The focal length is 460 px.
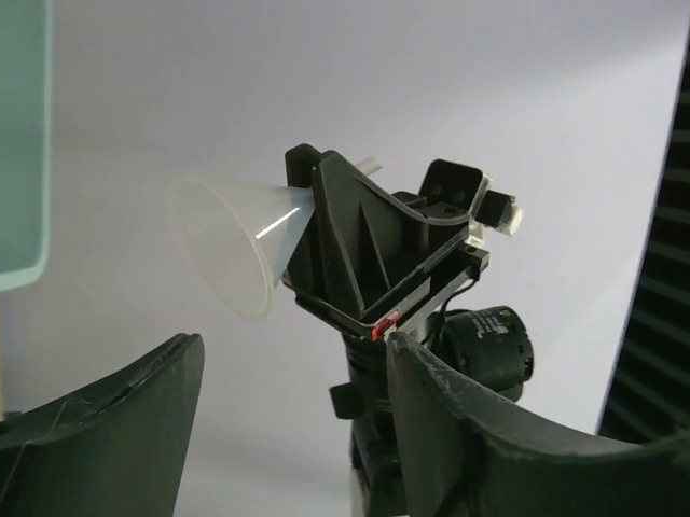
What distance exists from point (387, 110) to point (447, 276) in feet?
1.322

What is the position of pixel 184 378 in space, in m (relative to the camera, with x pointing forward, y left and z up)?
(0.123, 0.044, -0.033)

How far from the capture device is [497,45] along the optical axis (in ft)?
2.048

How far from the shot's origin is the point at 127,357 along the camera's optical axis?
24.04 inches

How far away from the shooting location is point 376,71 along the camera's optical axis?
1.969 ft

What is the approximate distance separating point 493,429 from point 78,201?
608mm

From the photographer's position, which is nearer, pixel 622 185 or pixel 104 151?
pixel 104 151

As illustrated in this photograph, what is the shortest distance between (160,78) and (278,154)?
6.64 inches

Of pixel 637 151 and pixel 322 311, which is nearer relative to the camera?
pixel 322 311

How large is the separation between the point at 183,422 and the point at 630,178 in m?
0.758

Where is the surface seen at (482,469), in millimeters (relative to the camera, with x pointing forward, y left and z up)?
(67, -20, -30)

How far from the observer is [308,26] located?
571 mm

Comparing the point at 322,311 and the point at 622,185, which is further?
the point at 622,185

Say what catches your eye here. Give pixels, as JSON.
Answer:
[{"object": "translucent plastic funnel", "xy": [230, 243]}]

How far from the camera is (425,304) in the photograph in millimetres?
250

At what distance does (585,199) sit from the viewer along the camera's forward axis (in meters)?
0.696

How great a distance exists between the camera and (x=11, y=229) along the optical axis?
332 mm

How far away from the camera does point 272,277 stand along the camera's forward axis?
0.189 meters
